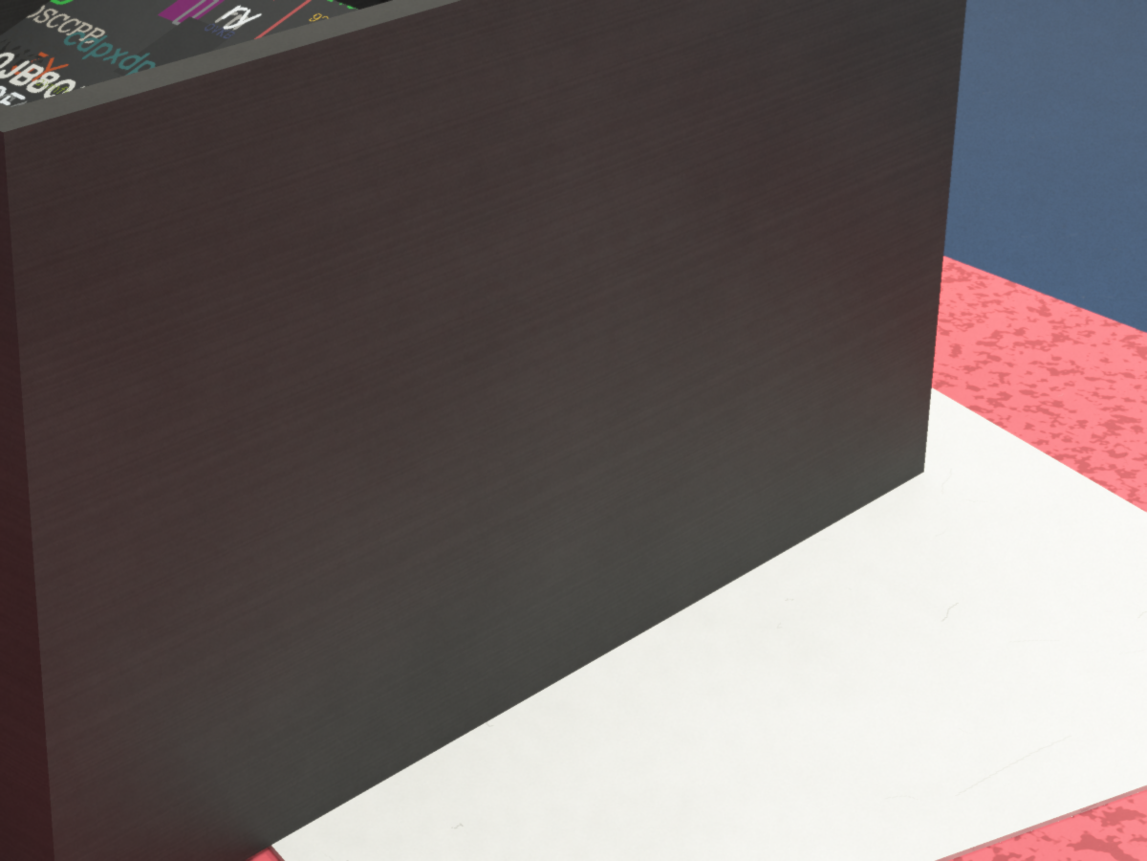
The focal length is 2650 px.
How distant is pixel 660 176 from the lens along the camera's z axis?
590 millimetres

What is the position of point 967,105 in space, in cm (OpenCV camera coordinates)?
(53.4, -44.0, 359.5)

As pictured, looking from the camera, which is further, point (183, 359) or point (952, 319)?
point (952, 319)

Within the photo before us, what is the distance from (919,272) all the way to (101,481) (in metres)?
0.275

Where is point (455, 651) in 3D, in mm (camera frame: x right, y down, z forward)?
(-26, 49, 584)

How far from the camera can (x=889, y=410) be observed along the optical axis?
700 mm

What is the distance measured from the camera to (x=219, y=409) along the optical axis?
0.504 metres

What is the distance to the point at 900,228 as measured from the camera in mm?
677

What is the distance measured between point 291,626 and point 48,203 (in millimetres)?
119

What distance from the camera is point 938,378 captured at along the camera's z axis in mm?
785

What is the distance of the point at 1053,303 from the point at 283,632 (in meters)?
0.377

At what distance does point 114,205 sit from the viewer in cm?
46.8

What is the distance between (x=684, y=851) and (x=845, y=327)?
16.7cm

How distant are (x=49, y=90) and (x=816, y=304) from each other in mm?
192

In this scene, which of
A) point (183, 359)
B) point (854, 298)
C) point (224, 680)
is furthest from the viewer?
point (854, 298)

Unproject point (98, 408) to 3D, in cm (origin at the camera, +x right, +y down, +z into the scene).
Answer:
(-8.6, -0.4, 48.0)

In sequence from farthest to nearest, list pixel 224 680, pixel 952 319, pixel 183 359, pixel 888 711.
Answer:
pixel 952 319 → pixel 888 711 → pixel 224 680 → pixel 183 359

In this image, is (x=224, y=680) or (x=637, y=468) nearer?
(x=224, y=680)

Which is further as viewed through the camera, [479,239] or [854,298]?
[854,298]

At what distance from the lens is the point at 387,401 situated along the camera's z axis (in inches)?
21.31

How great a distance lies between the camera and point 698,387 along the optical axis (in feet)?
2.057

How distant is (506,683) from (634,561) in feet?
0.155

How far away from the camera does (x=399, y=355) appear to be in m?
0.540
